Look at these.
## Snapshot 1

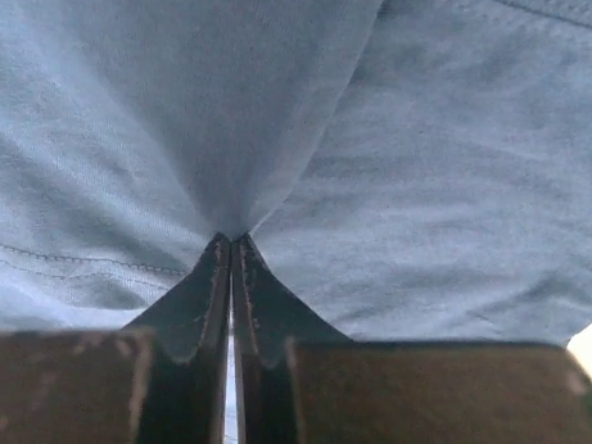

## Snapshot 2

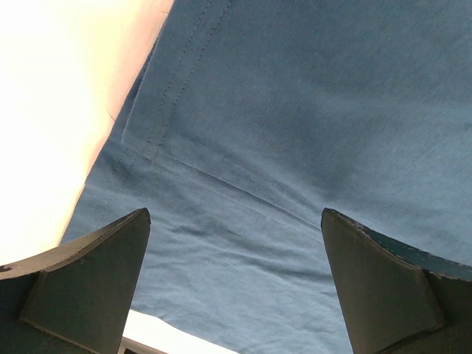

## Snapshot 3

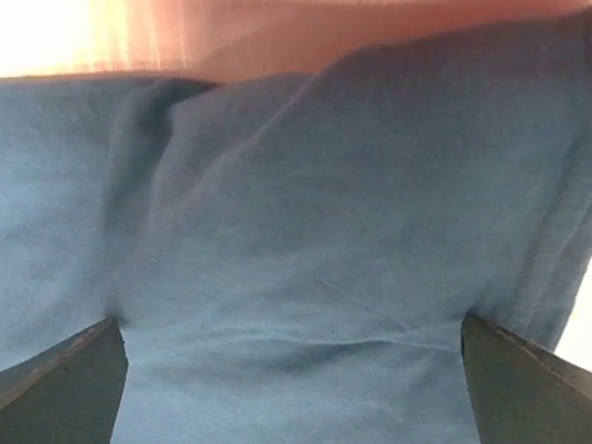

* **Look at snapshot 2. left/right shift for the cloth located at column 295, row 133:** right by 3.1cm
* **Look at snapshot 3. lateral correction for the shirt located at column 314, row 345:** right by 0.5cm
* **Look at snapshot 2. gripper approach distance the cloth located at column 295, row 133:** 3.3cm
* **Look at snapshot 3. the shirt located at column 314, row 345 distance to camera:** 15.9cm
